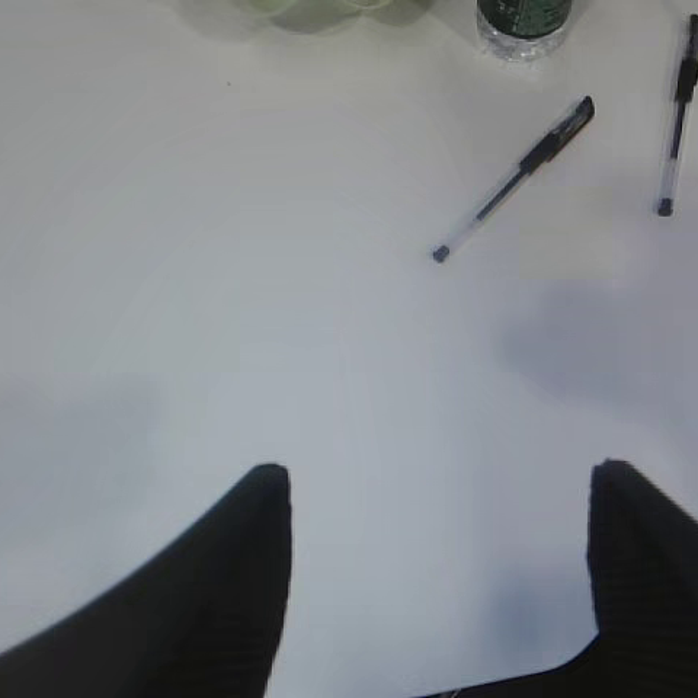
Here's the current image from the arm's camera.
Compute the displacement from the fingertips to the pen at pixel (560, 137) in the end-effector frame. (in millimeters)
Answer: 80 millimetres to the right / 21 millimetres up / 368 millimetres forward.
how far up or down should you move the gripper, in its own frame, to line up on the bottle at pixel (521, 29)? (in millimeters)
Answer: 84 millimetres up.
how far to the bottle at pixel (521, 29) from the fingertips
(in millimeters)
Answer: Roughly 393 millimetres.
